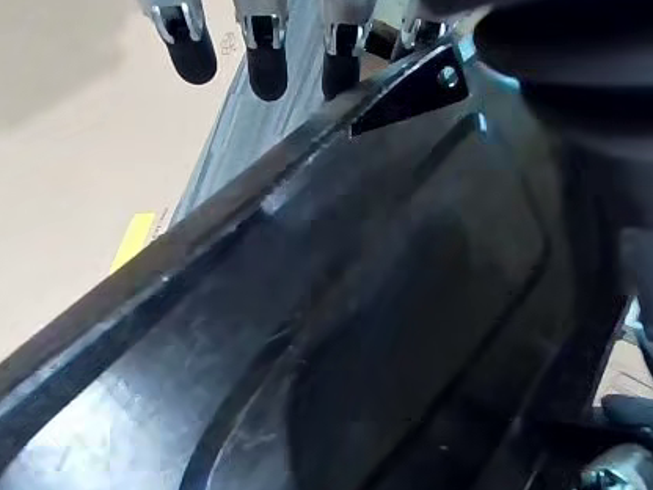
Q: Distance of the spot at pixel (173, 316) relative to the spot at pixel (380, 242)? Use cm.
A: 6.1 cm.
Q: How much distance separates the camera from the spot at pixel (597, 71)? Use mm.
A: 69 mm.
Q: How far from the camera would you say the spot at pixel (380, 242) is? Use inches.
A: 5.2 in.
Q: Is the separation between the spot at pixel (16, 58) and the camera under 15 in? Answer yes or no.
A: Yes.
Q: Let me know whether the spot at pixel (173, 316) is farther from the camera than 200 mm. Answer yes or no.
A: No.
